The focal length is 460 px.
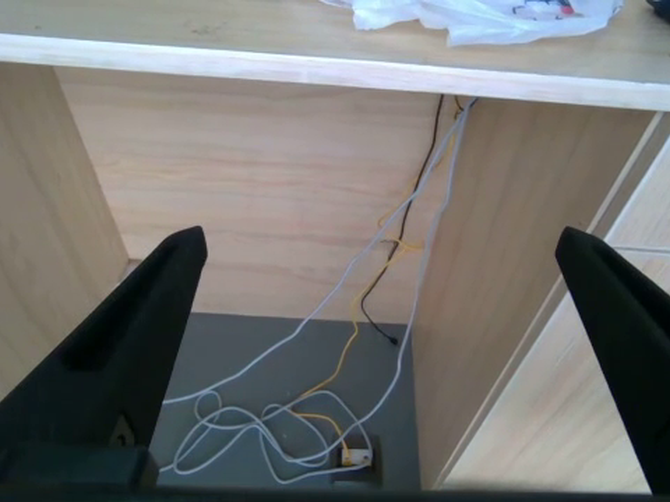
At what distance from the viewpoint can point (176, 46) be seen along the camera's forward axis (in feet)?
1.00

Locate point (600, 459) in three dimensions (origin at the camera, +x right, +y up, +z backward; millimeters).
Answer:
(427, -335, -725)

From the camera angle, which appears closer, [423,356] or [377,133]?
[377,133]

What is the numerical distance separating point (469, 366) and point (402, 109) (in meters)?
0.47

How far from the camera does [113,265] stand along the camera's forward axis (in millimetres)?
1108

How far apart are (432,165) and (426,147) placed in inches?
1.45

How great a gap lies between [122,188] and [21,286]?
30.8 centimetres

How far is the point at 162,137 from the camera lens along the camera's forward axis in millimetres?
937

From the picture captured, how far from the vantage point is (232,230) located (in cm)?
110.2

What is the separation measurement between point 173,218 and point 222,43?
0.83 m

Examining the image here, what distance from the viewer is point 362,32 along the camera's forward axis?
32.7 cm

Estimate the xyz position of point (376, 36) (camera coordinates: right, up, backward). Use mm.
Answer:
(29, 148, -324)

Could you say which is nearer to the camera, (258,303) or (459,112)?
(459,112)

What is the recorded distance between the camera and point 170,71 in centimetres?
31.1

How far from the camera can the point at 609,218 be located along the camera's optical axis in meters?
0.39

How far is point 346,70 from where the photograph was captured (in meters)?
0.30

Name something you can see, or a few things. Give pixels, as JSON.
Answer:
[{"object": "loose cables", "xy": [352, 364]}]

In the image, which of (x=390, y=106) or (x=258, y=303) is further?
(x=258, y=303)
